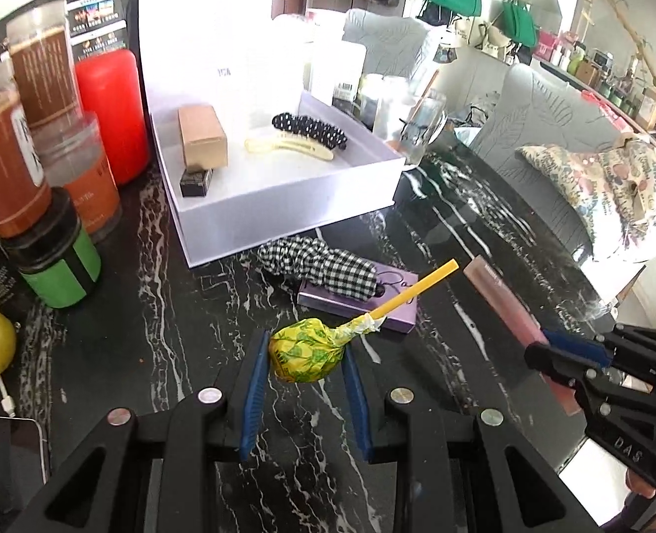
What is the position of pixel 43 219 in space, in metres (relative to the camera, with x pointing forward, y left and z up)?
(0.141, 0.198, 0.032)

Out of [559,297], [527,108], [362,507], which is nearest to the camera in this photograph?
[362,507]

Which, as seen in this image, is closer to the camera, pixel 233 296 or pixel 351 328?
pixel 351 328

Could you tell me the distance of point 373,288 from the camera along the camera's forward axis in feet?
0.67

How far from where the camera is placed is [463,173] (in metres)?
0.42

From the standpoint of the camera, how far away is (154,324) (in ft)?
0.64

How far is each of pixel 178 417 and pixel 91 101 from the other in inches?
11.91

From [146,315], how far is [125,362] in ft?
0.14

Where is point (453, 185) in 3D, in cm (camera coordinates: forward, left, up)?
(38.7, -17.5, 11.1)

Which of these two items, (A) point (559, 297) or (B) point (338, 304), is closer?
(B) point (338, 304)

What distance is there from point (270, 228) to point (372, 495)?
0.22 metres

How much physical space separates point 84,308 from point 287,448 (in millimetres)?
191

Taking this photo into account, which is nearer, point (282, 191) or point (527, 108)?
point (282, 191)

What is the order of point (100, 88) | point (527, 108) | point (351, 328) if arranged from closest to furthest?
point (351, 328) < point (100, 88) < point (527, 108)

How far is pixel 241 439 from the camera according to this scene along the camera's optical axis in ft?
0.22

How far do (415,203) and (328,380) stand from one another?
0.23m

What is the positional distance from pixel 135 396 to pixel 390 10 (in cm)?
248.8

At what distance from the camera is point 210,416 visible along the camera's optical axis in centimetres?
7.0

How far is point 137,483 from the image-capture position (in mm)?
50

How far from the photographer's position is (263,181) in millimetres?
318

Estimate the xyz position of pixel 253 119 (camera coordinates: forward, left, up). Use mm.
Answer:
(389, 103, 211)

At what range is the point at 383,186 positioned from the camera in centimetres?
29.9

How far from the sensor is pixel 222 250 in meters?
0.24
